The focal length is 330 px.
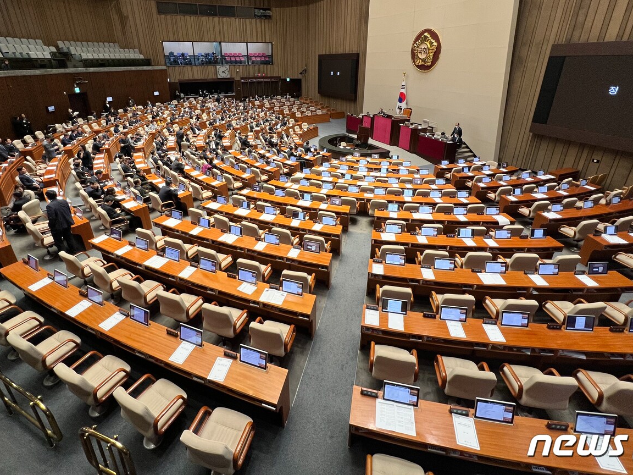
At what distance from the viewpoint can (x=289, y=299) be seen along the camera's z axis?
210 inches

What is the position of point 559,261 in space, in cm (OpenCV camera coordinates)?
(459, 46, 647)

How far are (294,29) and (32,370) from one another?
3601cm

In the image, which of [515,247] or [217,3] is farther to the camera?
[217,3]

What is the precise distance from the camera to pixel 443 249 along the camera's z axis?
7499mm

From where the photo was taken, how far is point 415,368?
13.8 feet

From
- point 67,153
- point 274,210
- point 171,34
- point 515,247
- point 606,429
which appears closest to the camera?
point 606,429

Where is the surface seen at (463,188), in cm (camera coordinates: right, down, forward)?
(561, -189, 1294)

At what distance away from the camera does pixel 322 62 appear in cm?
3041

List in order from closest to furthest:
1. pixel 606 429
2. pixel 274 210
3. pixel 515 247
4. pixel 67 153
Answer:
pixel 606 429, pixel 515 247, pixel 274 210, pixel 67 153

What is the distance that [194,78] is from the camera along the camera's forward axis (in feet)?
100

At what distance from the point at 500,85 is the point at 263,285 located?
1526 centimetres

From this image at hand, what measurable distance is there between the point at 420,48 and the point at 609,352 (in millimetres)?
19253

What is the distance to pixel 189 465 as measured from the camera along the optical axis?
3.72 m

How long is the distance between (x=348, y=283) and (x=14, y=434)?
565cm

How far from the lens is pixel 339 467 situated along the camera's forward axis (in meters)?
3.78

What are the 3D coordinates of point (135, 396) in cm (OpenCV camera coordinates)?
(-244, 214, 434)

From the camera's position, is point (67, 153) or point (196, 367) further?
point (67, 153)

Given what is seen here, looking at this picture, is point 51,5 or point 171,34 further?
point 171,34

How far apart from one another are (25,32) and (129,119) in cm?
821

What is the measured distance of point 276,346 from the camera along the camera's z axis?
4.73m

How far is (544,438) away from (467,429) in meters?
0.73

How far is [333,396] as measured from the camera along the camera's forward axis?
15.2 feet
